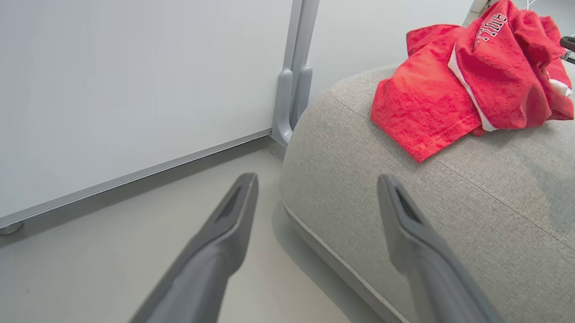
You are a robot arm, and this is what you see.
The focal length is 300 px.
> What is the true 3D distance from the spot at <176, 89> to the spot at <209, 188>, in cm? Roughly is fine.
24 centimeters.
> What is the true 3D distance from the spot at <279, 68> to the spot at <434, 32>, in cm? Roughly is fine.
36 centimeters.
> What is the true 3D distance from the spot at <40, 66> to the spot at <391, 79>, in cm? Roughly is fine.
45 centimeters.
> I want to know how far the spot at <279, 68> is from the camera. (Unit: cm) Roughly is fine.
69 centimeters.
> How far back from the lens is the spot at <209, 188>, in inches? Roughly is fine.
27 inches.
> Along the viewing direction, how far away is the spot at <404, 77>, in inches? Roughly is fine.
14 inches.
